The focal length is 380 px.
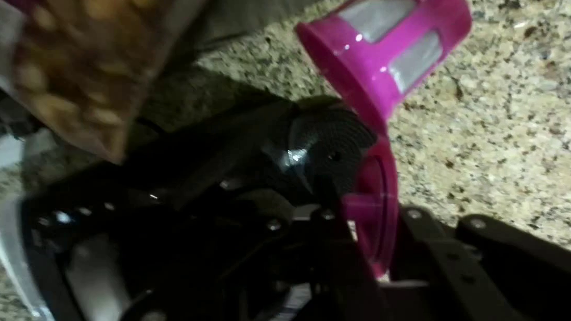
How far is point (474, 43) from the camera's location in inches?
15.43

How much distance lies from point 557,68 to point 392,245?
347 mm

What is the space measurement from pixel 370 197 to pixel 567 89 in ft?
1.117

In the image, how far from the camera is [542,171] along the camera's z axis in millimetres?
409

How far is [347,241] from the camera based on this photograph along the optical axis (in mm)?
105

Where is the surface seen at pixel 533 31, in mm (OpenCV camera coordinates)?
(237, -124, 368)

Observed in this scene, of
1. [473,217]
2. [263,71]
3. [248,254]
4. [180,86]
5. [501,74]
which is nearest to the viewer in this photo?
[248,254]

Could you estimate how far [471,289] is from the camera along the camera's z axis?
85 mm

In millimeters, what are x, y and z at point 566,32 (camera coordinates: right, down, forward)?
(261, -119, 358)

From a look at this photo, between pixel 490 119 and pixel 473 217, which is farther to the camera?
pixel 490 119

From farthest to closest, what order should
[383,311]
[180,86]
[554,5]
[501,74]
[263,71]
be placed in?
[180,86] → [263,71] → [501,74] → [554,5] → [383,311]

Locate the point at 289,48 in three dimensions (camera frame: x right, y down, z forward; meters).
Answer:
(0.005, -0.136, 0.465)

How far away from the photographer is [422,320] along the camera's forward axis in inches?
3.34

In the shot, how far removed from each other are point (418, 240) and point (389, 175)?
0.043m

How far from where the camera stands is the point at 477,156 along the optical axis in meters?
0.430

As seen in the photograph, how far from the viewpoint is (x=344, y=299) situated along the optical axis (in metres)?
0.080

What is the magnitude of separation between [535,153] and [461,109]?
87 millimetres

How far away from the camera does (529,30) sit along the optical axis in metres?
0.369

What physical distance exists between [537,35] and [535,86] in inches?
1.90

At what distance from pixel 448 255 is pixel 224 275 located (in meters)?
0.058

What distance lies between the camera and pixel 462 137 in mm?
430

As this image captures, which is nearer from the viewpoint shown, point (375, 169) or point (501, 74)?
point (375, 169)

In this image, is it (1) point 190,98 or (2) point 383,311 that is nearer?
(2) point 383,311
